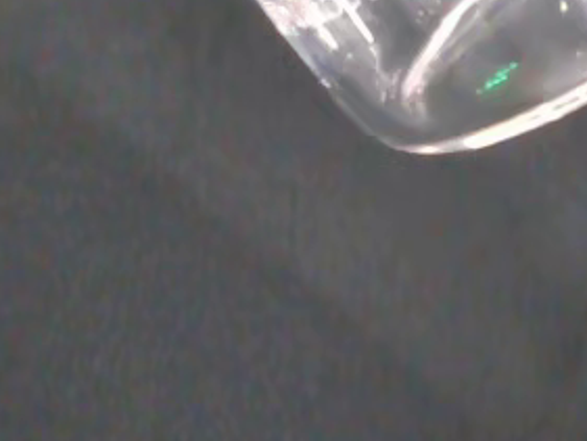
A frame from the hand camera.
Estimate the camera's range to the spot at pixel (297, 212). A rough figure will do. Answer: 11 in
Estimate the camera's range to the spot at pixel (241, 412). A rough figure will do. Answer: 11 in
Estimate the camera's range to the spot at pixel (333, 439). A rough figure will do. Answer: 11 in
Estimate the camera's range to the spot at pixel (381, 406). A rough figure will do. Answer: 12 in
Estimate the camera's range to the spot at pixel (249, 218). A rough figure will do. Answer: 11 in
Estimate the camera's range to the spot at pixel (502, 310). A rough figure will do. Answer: 12 in
